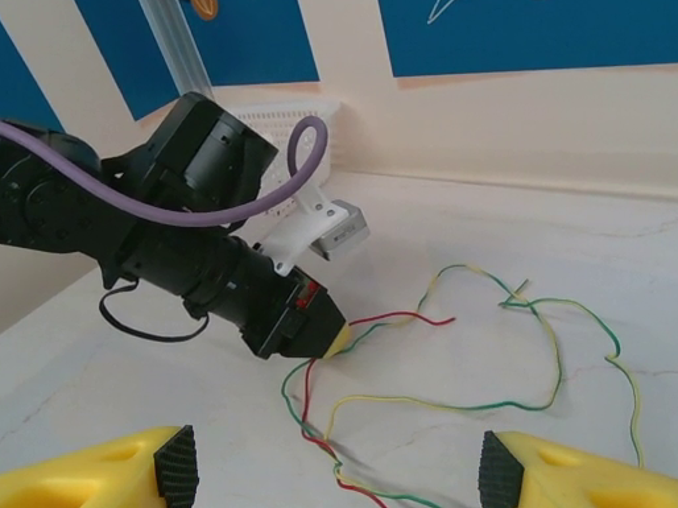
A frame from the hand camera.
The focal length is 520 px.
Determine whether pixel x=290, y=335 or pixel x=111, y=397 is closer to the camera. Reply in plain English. The nearer to the camera, of pixel x=290, y=335 and pixel x=111, y=397, is pixel x=290, y=335.
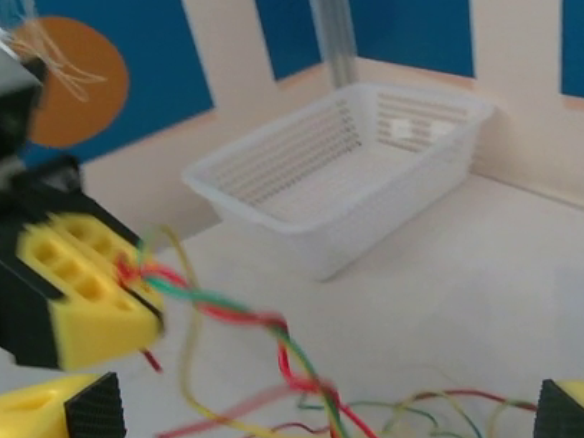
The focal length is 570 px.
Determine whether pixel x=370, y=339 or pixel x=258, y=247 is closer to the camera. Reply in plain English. The nearer to the camera, of pixel x=370, y=339 and pixel x=258, y=247, is pixel x=370, y=339.
